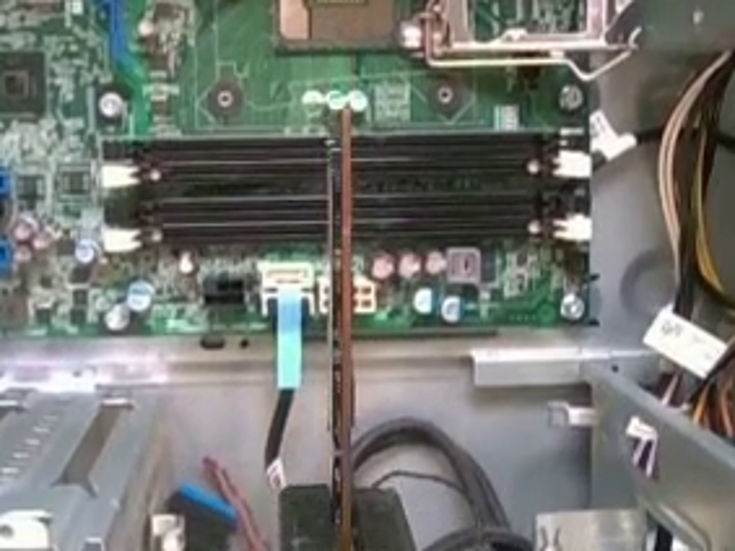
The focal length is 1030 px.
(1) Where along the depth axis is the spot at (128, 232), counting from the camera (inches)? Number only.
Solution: 13
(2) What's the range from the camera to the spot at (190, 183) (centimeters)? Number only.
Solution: 34
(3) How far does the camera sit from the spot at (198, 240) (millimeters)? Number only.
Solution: 345
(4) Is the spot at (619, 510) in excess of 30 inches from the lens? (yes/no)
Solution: No.
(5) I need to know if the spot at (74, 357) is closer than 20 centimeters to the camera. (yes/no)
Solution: No.
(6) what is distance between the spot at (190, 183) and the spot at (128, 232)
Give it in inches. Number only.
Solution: 1
